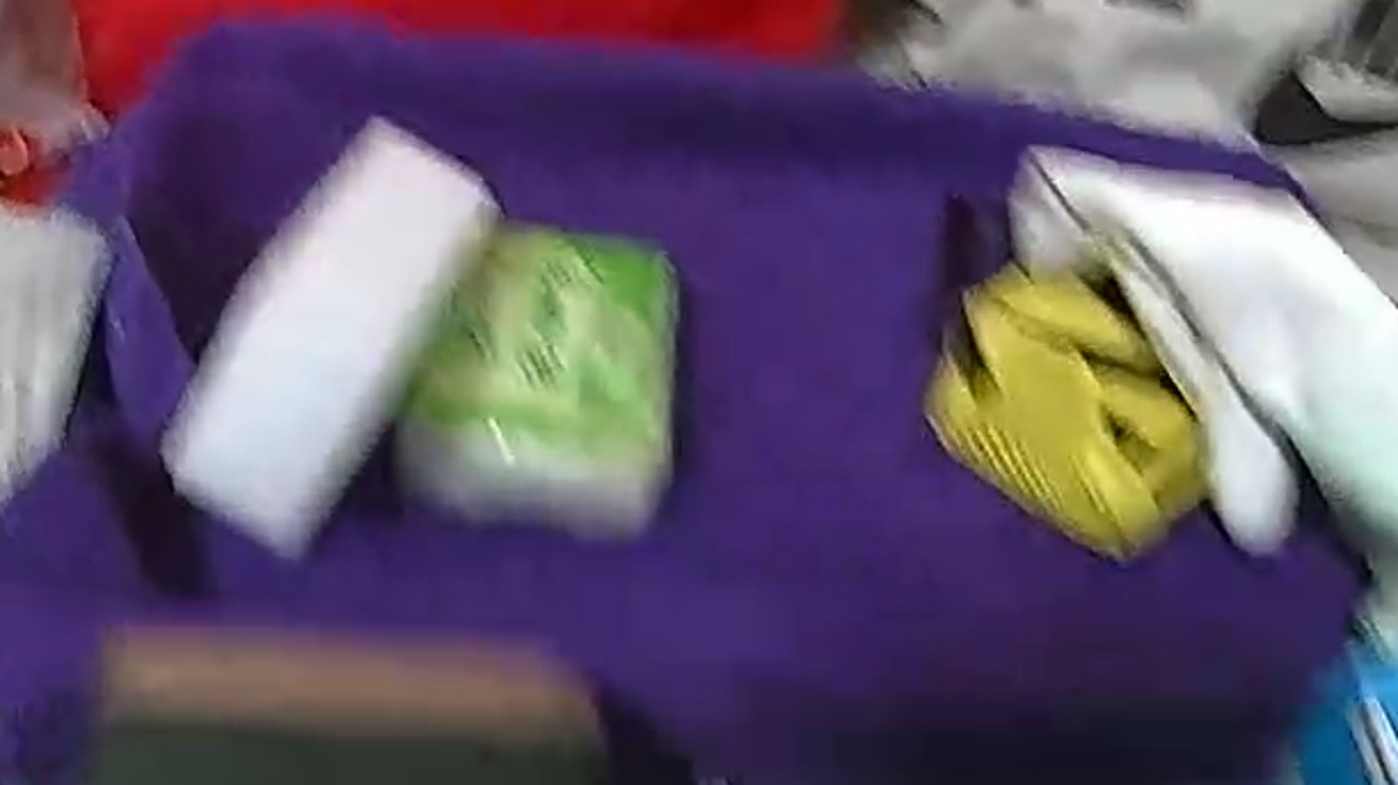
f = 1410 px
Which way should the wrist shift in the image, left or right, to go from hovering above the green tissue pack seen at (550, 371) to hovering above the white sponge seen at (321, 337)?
left
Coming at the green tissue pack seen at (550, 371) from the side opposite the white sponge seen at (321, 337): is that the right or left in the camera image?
right
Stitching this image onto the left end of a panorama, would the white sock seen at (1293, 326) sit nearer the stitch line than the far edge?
yes
